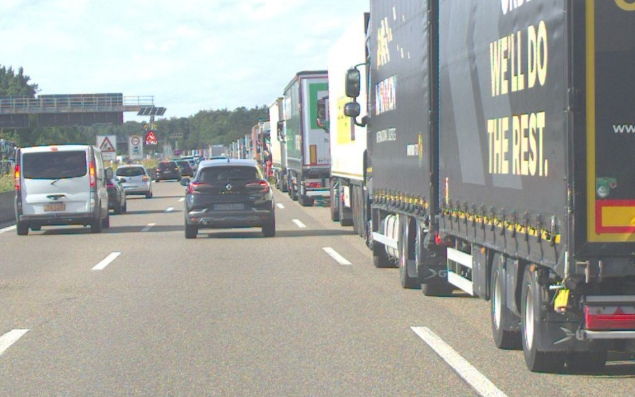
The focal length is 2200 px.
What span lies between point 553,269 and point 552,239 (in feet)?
1.26

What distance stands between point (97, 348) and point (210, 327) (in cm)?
202

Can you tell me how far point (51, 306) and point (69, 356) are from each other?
19.2ft

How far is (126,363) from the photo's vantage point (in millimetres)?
16544

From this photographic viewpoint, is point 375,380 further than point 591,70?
Yes

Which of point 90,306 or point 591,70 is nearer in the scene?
point 591,70

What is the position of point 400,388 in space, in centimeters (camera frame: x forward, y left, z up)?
(1469, -56, -126)

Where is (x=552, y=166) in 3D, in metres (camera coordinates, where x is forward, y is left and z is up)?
(14.69, -1.56, 0.22)

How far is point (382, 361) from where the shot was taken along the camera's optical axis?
16.5m

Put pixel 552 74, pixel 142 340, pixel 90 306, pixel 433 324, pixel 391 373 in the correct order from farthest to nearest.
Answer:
1. pixel 90 306
2. pixel 433 324
3. pixel 142 340
4. pixel 391 373
5. pixel 552 74

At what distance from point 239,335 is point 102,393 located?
4.58 metres

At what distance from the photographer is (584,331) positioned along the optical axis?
49.0 feet

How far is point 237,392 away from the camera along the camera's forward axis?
14543mm

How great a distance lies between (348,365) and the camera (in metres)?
16.3

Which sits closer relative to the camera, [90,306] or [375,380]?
[375,380]

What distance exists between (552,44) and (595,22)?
5.14 ft

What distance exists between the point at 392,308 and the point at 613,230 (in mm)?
9061

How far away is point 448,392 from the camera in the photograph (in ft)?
47.6

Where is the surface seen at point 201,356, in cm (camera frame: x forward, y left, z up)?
(1705, 90, -122)

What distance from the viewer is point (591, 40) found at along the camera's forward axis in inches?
511

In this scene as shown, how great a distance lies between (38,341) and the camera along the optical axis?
18.5 m

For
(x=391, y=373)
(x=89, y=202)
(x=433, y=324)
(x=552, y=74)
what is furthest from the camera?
(x=89, y=202)

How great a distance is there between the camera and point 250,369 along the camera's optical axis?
15972 mm
